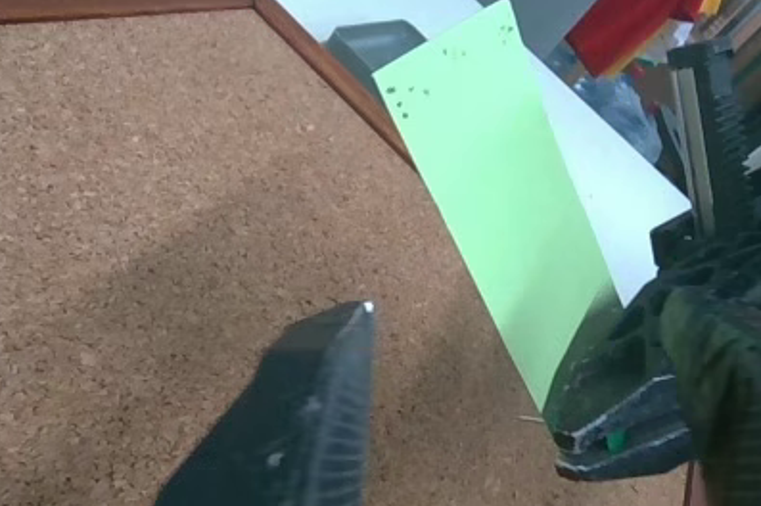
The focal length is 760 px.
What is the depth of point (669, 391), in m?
0.130
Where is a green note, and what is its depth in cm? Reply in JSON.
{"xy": [464, 102], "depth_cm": 14.3}
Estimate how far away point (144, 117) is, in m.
0.221
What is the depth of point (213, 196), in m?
0.218
